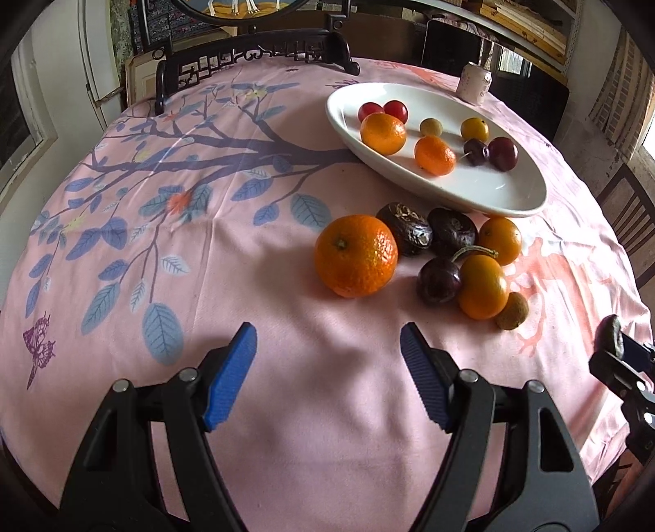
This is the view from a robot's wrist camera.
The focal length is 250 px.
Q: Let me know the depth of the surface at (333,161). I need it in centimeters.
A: 20.9 centimeters.
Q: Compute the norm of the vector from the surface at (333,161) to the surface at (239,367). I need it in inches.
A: 7.1 inches.
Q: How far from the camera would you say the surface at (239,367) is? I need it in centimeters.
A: 9.1 centimeters.
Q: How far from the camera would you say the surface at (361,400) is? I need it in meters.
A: 0.110 meters.
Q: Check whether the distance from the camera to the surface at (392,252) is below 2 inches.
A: No.
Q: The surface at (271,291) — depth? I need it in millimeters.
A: 140 millimeters.
